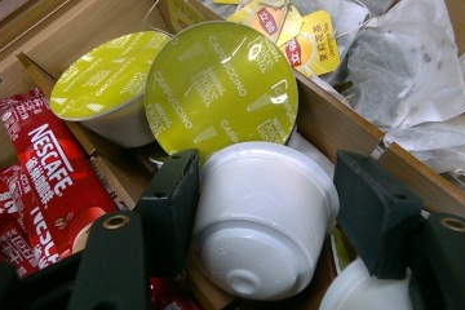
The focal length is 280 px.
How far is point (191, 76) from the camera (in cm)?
9.5
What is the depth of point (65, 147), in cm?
10.5
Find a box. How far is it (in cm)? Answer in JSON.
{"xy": [49, 31], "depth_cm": 12.9}
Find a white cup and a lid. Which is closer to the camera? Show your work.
White cup: pixel (268, 207), depth ≈ 7.0 cm
Lid: pixel (222, 88), depth ≈ 9.4 cm
Compare the depths: 7.0 < 9.4
Closer: white cup
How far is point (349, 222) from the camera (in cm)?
8.0
